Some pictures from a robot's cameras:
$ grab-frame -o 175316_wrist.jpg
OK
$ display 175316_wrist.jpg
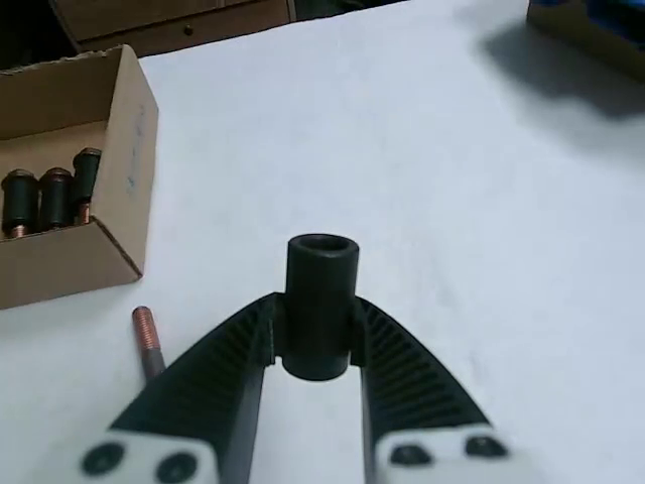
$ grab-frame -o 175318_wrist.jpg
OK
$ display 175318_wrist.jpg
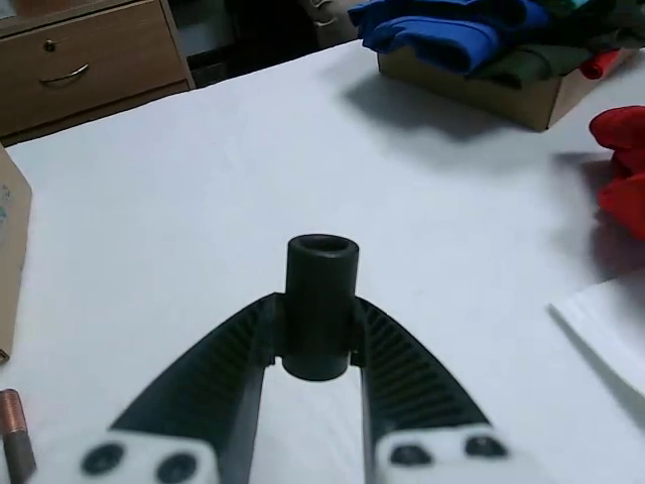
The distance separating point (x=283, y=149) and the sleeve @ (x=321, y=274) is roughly 0.226 meters.
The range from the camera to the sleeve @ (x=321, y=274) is 0.124 meters.
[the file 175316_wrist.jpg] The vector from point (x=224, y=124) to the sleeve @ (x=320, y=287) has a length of 0.234 meters.
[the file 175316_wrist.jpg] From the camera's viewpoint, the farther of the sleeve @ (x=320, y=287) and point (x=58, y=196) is point (x=58, y=196).
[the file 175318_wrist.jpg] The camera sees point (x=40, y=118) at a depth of 1.039 meters.
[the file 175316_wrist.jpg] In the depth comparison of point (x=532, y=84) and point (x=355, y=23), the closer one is point (x=532, y=84).
